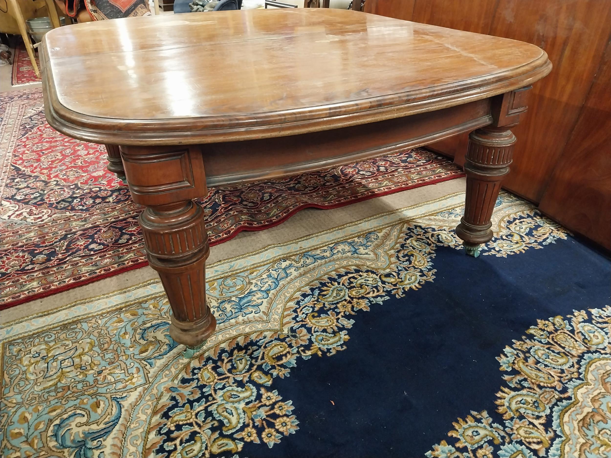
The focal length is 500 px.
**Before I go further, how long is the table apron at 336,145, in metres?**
0.76 m.

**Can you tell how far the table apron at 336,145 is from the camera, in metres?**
1.33 m.

